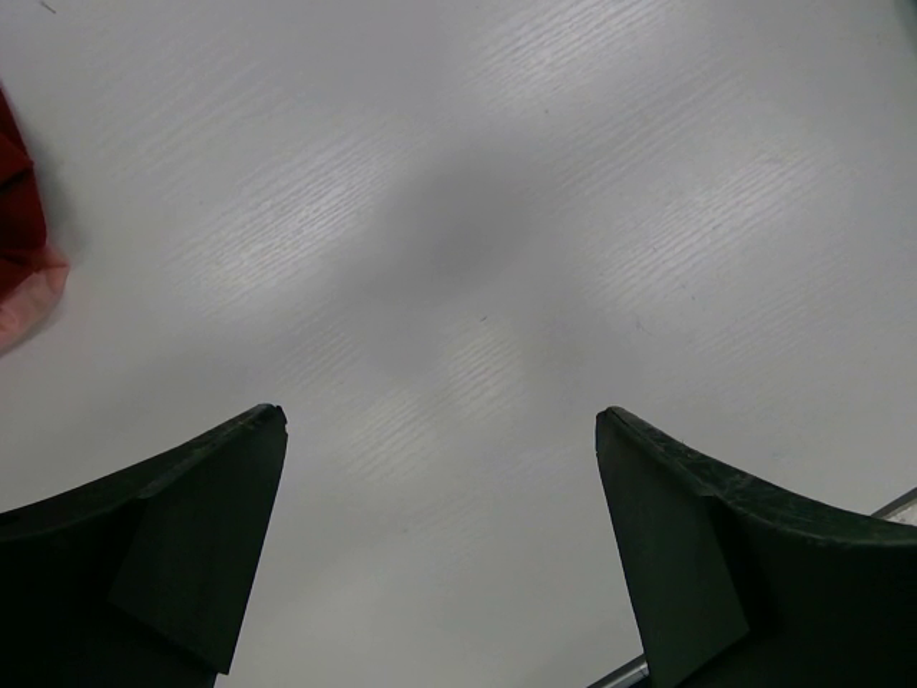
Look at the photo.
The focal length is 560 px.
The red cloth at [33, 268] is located 20 cm from the end effector's fingertips.
